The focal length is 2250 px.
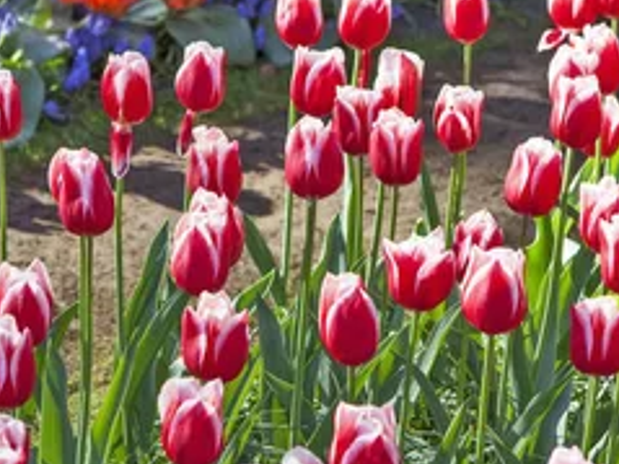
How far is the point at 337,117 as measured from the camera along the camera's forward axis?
109 inches

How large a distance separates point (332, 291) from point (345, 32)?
81cm

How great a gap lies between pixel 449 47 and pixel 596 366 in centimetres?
317

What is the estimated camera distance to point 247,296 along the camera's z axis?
2971 mm

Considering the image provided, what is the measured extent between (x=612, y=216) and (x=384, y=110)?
33 cm

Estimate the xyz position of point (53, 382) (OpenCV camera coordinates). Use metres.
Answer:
(-0.31, 0.18, 2.69)

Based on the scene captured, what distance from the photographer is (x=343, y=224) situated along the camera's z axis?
334 cm

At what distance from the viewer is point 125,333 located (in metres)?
2.83

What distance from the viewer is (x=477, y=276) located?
222 cm

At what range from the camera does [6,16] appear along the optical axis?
4939 millimetres

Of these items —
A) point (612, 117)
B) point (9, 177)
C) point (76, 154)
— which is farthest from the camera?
point (9, 177)

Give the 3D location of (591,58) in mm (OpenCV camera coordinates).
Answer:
(353, -217, 2814)

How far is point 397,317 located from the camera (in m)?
3.14

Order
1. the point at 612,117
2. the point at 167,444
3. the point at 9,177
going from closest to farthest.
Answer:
1. the point at 167,444
2. the point at 612,117
3. the point at 9,177

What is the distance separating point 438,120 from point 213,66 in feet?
0.93

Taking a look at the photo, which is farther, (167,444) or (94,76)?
(94,76)

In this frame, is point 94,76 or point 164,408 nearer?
point 164,408

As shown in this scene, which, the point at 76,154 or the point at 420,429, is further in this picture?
the point at 420,429

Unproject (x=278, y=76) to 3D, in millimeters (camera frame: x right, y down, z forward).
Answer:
(-72, -359, 5185)

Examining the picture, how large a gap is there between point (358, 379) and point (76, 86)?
2.21 meters

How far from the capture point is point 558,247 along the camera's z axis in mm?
2902

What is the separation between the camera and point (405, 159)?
8.45 ft

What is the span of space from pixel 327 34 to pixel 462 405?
266cm
